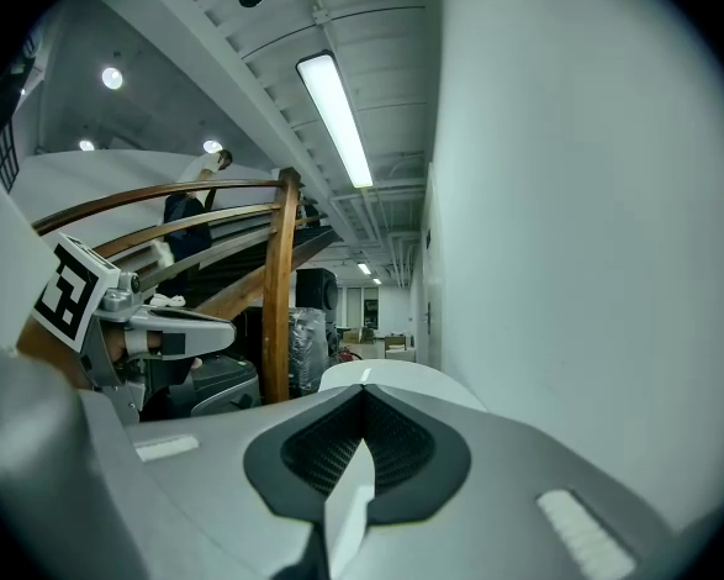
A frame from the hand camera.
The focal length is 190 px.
* **measured depth of point column 323, row 335 (cm):** 202
* **front-most of point column 376, row 315, point column 331, row 198:** point column 331, row 198
* **range to point column 379, row 223 (cm):** 259
* **distance point column 379, row 223 to point column 484, row 317 (cm):** 232
* **point column 490, row 354 camera depth (cm):** 45
* **point column 484, row 317 camera depth (cm):** 51
